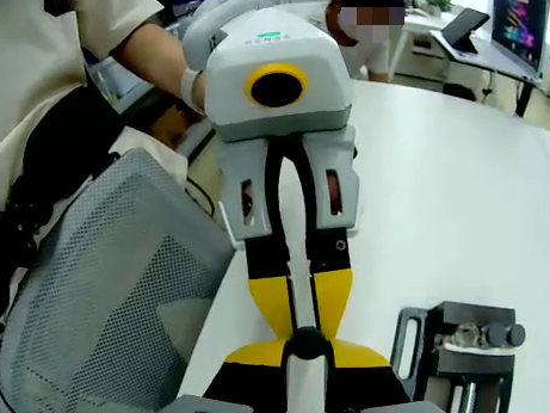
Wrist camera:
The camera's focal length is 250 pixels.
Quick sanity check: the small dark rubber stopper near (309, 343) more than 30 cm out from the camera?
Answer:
no
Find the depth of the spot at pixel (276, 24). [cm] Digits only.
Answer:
9.1
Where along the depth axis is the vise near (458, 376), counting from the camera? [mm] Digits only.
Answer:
119
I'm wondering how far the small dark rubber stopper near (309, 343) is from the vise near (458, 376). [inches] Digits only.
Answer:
5.2
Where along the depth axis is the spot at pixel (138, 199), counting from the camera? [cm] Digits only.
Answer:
21.9
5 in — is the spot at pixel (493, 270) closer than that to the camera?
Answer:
no
